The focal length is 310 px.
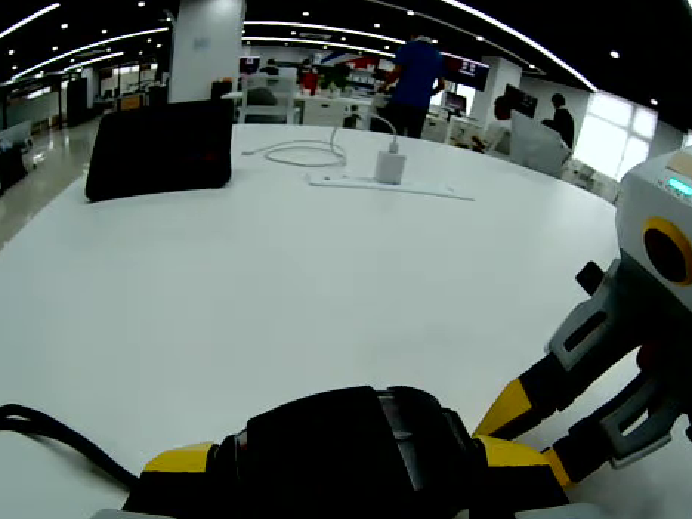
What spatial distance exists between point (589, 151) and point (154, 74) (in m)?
7.972

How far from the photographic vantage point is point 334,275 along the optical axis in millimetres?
266

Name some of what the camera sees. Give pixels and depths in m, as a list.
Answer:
- black tape measure (349,501): 0.056 m

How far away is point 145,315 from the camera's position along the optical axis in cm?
19.3

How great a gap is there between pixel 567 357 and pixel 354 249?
220 mm

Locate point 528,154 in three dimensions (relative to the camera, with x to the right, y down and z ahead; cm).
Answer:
(91.9, -56.5, 136.1)

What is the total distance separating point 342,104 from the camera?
3.066 metres

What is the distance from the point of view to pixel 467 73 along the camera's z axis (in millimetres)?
3288

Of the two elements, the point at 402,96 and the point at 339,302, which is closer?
the point at 339,302

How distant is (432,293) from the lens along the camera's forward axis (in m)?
0.265

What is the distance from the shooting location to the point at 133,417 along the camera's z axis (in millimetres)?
127

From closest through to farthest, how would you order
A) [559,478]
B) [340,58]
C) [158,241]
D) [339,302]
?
1. [559,478]
2. [339,302]
3. [158,241]
4. [340,58]

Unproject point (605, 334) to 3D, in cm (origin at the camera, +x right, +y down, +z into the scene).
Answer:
(12.4, 3.2, 11.0)

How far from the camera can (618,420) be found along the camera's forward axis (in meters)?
0.083

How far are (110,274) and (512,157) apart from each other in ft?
5.220

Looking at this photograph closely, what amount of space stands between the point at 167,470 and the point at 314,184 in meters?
0.426

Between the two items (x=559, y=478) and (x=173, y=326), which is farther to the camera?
(x=173, y=326)

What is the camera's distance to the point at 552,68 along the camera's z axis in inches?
167.60
